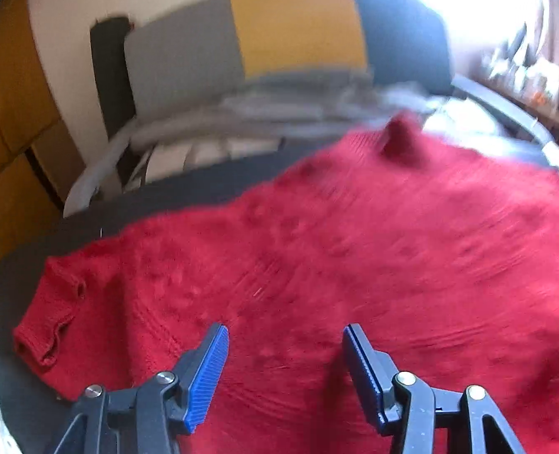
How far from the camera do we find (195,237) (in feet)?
0.58

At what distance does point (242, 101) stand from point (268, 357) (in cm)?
59.1

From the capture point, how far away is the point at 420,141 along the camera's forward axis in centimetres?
23.5

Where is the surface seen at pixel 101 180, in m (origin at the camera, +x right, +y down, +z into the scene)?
(-0.411, -0.121, 0.486)

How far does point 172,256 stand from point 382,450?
0.17m

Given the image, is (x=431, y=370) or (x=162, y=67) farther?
(x=162, y=67)

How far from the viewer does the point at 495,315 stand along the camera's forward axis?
0.347ft

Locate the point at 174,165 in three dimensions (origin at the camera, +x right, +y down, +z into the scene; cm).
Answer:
(-22.3, -13.5, 50.5)

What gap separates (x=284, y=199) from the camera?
206 millimetres

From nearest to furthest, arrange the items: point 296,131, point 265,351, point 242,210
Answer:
point 265,351 < point 242,210 < point 296,131

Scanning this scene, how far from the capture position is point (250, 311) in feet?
0.46

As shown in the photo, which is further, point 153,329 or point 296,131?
point 296,131

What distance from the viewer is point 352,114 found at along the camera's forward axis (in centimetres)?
53.7

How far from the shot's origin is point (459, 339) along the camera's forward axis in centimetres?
10.4

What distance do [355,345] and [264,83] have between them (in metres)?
0.69

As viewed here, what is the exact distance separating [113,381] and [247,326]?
0.336ft

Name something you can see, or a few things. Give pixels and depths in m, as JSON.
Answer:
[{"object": "red sweater", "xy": [373, 240], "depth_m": 0.163}]

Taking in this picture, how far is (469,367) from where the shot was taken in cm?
9.2
